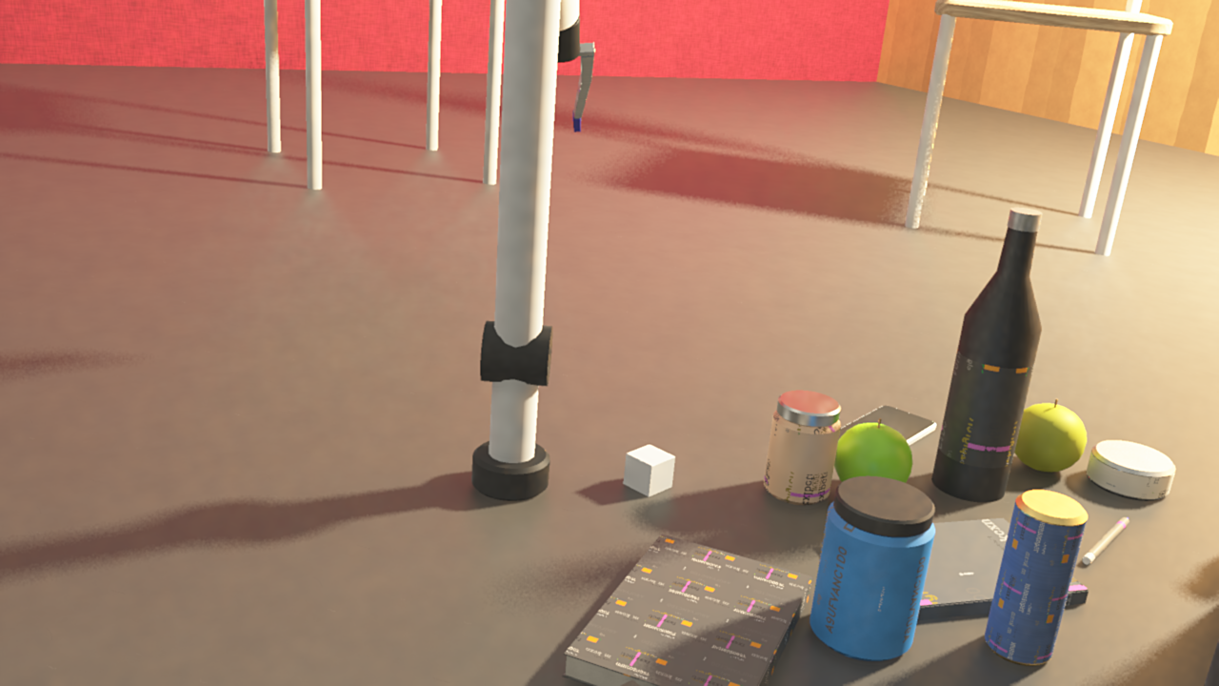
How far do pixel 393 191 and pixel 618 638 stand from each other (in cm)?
159.0

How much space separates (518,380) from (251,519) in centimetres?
27.2

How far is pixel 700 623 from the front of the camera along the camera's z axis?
86.5 centimetres

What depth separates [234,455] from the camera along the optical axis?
111.2 centimetres

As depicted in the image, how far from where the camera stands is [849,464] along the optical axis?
1112 millimetres

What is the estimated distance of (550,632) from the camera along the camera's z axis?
34.39 inches

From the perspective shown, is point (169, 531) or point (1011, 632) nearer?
point (1011, 632)

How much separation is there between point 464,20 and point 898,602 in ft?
12.033

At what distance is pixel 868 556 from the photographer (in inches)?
32.91

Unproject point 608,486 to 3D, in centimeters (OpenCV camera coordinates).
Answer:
(-0.1, 14.5, 111.5)

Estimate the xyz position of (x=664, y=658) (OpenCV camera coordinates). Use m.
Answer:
(0.041, 0.234, 0.819)

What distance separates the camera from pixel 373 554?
0.961 meters

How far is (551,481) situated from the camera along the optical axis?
1.115 m

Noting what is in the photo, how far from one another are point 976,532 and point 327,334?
0.848m

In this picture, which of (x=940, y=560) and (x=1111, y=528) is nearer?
(x=940, y=560)

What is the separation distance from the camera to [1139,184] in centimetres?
306.8

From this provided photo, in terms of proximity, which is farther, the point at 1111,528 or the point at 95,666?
the point at 1111,528

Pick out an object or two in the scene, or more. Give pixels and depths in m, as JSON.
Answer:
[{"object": "jar", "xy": [872, 568], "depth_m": 0.837}]
